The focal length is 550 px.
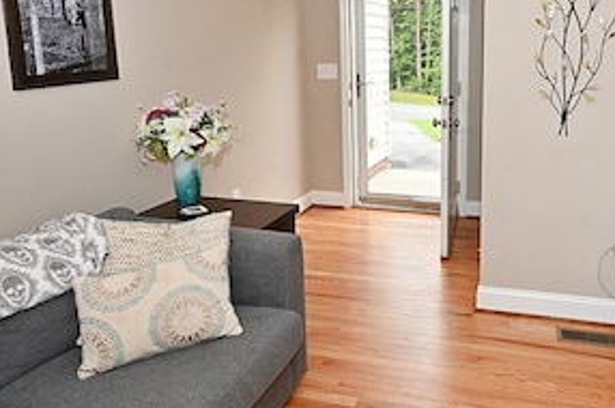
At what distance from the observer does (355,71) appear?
15.5 ft

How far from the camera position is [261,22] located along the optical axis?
13.1 ft

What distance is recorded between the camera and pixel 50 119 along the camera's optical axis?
8.25 feet

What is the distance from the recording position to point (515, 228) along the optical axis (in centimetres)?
285

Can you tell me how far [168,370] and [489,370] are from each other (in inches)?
55.6

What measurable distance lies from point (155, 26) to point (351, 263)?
76.0 inches

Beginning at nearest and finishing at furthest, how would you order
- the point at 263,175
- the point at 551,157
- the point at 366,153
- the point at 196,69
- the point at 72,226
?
the point at 72,226 < the point at 551,157 < the point at 196,69 < the point at 263,175 < the point at 366,153

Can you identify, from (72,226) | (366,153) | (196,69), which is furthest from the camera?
(366,153)

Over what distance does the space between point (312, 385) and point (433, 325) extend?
0.76 meters

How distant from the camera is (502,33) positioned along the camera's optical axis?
8.48 feet

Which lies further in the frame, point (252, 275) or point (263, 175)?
point (263, 175)

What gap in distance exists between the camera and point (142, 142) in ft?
9.04

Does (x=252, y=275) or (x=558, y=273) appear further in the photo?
(x=558, y=273)

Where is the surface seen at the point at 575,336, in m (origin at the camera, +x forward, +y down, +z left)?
(2.70, 0.67, -1.38)

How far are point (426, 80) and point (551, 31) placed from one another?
2.27 meters

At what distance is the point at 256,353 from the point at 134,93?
156 centimetres

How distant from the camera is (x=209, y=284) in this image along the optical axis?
210cm

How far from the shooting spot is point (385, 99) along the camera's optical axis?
5.06 m

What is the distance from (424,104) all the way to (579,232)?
2.44 meters

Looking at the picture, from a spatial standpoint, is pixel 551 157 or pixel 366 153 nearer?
pixel 551 157

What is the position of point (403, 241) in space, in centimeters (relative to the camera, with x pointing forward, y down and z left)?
(416, 27, -76)

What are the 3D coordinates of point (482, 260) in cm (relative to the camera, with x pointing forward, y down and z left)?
(298, 31, -99)

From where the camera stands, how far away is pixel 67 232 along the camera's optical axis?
2219 mm
